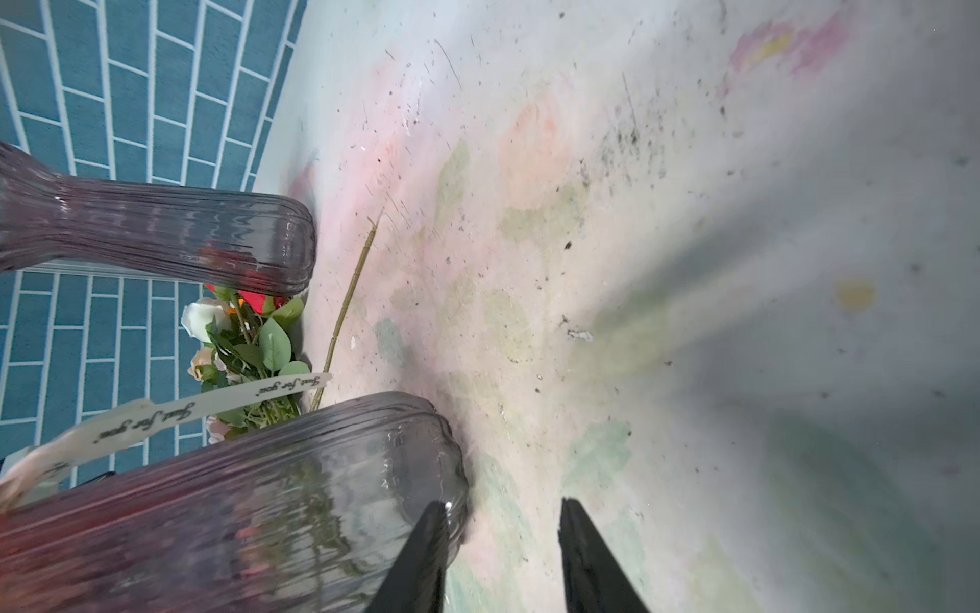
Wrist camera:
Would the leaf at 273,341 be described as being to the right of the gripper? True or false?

False

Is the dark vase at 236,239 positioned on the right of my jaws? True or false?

False

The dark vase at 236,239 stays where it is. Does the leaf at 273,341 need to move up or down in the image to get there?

Up

